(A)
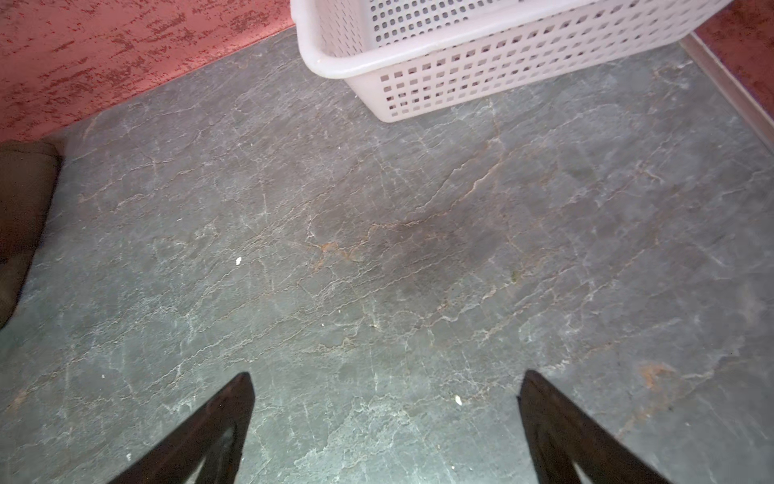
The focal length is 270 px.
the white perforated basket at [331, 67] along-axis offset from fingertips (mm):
143
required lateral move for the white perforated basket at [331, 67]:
left
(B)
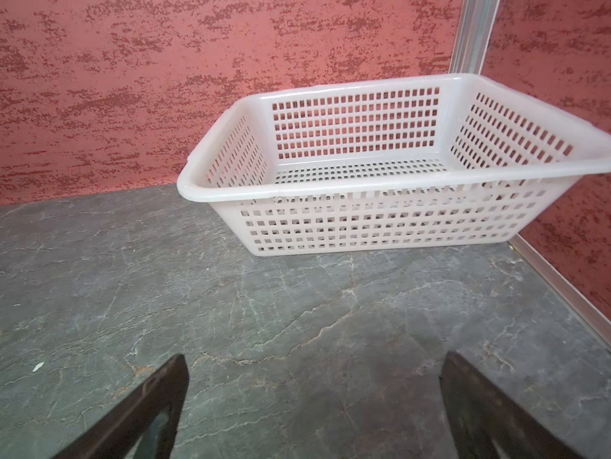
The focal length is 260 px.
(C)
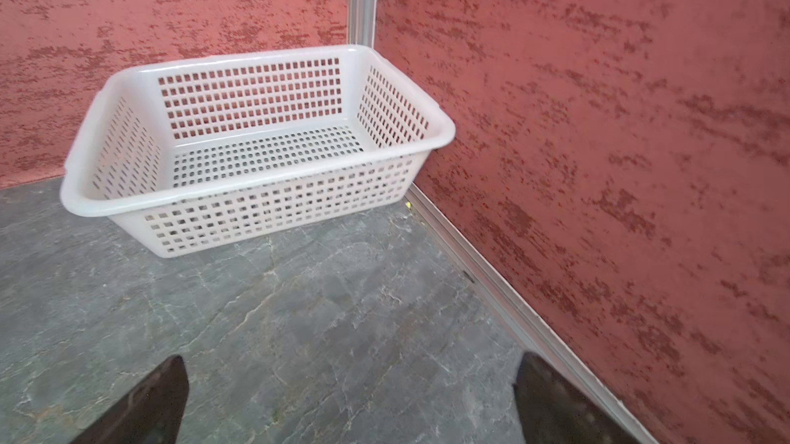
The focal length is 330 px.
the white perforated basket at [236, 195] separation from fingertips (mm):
220
